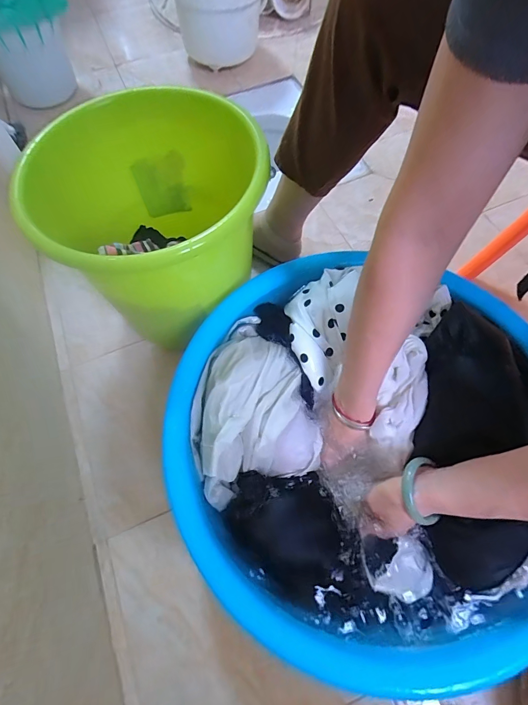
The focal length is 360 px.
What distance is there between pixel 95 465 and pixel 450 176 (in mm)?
600

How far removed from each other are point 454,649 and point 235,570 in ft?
0.734

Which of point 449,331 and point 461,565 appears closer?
point 461,565

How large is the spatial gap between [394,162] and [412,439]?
679mm

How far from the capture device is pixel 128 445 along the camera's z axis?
0.582 meters

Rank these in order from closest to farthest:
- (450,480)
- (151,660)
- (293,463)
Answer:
(450,480) < (293,463) < (151,660)

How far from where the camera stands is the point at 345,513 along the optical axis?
421mm

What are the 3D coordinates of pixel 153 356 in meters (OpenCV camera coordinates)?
(-0.202, 0.007, 0.649)

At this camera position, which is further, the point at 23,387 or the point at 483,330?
the point at 23,387

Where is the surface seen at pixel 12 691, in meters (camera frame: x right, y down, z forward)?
(-0.218, 0.293, 0.312)

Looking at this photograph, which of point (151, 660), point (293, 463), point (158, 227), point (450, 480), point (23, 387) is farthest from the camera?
point (158, 227)

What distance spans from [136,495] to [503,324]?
56.7cm

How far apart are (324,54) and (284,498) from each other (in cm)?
49.7

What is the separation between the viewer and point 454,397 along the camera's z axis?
0.442 metres

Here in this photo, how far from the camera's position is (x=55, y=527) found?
467mm

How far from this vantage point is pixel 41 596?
0.388 m

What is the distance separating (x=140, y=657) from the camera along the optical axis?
0.481 metres

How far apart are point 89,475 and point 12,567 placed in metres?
0.208

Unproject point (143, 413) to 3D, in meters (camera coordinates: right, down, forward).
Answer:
(-0.204, 0.102, 0.604)

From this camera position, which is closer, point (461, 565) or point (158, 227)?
point (461, 565)

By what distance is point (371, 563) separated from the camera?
0.400m

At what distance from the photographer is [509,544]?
369 millimetres

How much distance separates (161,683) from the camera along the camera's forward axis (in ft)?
1.540
